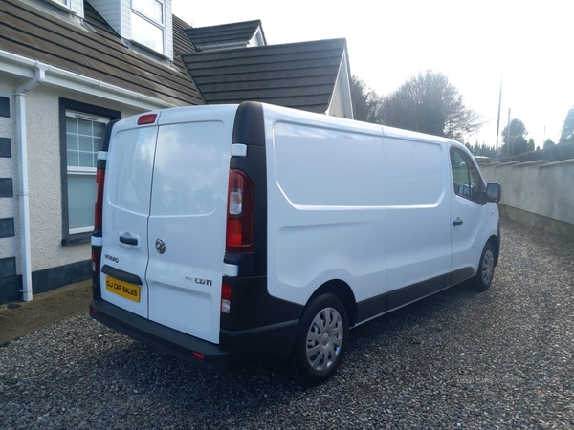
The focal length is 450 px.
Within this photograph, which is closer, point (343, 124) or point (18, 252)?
point (343, 124)

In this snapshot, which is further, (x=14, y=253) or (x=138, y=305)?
(x=14, y=253)

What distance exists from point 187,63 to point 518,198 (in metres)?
10.7

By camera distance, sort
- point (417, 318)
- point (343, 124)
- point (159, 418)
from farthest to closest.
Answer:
1. point (417, 318)
2. point (343, 124)
3. point (159, 418)

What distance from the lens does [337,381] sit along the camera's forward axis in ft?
12.2

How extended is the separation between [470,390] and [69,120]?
19.5ft

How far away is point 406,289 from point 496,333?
1146 millimetres

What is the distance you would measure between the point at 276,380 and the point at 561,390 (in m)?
2.26

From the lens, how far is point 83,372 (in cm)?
380

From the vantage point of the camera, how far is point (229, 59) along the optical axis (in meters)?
11.9

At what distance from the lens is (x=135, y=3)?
9.10 m

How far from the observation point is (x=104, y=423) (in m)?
3.07

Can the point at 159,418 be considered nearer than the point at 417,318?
Yes

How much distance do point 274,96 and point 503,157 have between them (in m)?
29.6

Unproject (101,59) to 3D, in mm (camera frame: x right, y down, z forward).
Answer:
(-2905, -2439, 7129)

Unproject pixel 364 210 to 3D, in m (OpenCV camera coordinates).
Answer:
(0.67, -0.04, 3.96)

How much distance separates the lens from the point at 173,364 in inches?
156

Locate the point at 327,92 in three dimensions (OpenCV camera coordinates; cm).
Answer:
(89, -268, 992)

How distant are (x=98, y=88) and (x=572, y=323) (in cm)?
669

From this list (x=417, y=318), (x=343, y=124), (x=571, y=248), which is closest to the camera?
(x=343, y=124)

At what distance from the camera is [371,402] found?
338 cm

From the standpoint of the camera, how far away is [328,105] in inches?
382

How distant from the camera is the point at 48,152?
5887 mm
